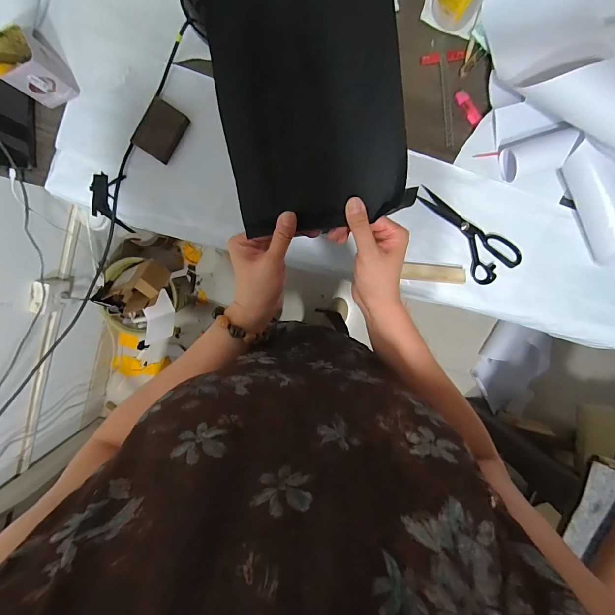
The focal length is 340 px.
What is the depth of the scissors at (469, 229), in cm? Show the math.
Opposite edges: (423, 185), (492, 282)
True size across the line of sight ≈ 24.0 cm
Size in pixels = √((492 - 423)² + (282 - 185)²) = 119 px
Depth = focal length · true size / size in pixels = 340 · 24.0 / 119 = 68.6 cm
